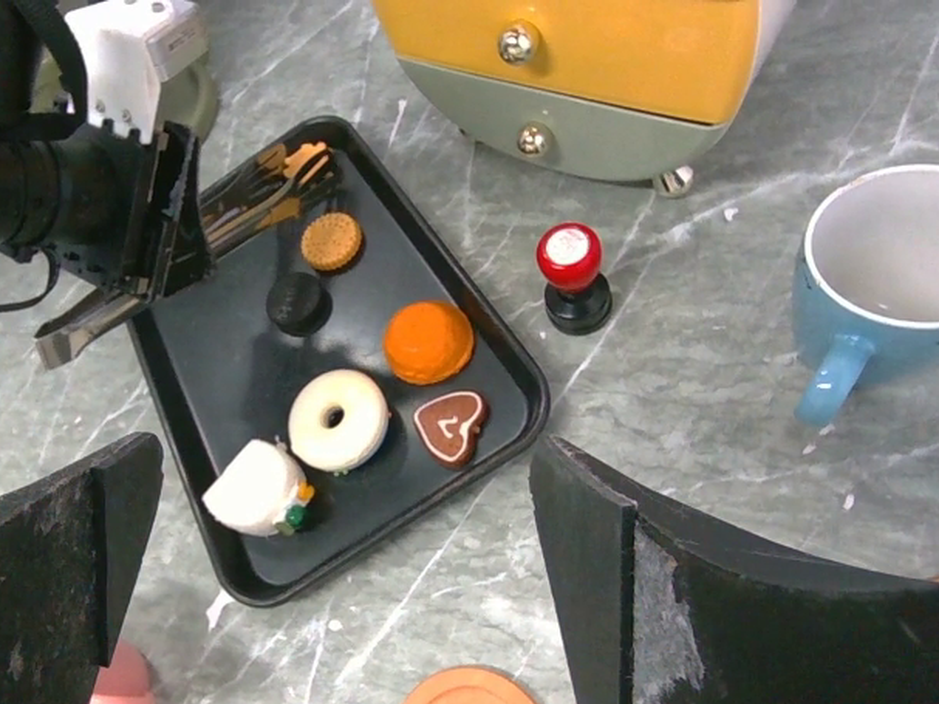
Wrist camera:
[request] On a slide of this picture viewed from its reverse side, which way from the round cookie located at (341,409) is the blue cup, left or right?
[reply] Left.
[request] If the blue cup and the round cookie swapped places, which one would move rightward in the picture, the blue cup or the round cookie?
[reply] The round cookie.
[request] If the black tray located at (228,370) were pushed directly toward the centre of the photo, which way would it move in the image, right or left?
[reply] Right.
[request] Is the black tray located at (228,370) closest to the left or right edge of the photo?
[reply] Left.
